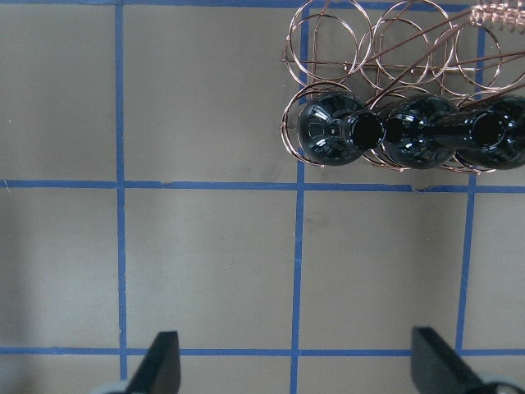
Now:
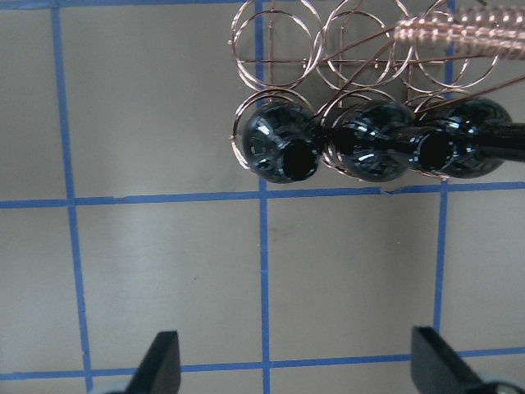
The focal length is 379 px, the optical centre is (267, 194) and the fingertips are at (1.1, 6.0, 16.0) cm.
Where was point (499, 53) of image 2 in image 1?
out of view
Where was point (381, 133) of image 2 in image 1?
[429, 121]
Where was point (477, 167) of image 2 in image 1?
[513, 159]
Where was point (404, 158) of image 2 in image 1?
[455, 139]
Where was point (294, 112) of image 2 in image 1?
[348, 99]
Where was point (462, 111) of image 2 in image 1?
[500, 107]
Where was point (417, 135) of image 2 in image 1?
[471, 116]
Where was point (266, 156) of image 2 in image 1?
[324, 137]
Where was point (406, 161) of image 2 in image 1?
[456, 143]
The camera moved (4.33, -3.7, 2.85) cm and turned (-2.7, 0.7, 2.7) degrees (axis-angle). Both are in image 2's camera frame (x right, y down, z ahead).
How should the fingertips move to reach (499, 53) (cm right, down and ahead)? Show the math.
Match in image 1: out of view, so can't triangulate
Estimated depth ≈ 16.6 cm
Right of the camera = (x − centre x) × depth ÷ focal length = (499 − 267) × 16.6 ÷ 379 = 10.2 cm
Down from the camera = (y − centre y) × depth ÷ focal length = (53 − 194) × 16.6 ÷ 379 = -6.2 cm
Offset = (right, down, depth) − fingertips = (10.2, -6.2, 16.6) − (1.1, 6.0, 16.0) = (9.1, -12.2, 0.6) cm
Between the fingers? no
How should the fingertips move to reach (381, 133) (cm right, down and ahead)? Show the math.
Match in image 1: (429, 121)
Lens distortion: small
Without the rotation = (429, 121) rotated by (2.7, -0.7, -2.7) degrees = (421, 95)
Parallax in x = 421 − 381 = 40 px
Pixels from centre = 421 − 267 = 154 px
Depth = (focal length × move right − pixels from centre × move ahead) ÷ parallax = (379 × 4.33 − 154 × 2.85) ÷ 40 = (1641.07 − 438.9) ÷ 40 = 1202.17 ÷ 40 = 30.1 cm
Right of the camera = (x − centre x) × depth ÷ focal length = (381 − 267) × 30.1 ÷ 379 = 9.1 cm
Down from the camera = (y − centre y) × depth ÷ focal length = (133 − 194) × 30.1 ÷ 379 = -4.8 cm
Offset = (right, down, depth) − fingertips = (9.1, -4.8, 30.1) − (1.1, 6.0, 16.0) = (8.0, -10.8, 14.1) cm
Between the fingers? no
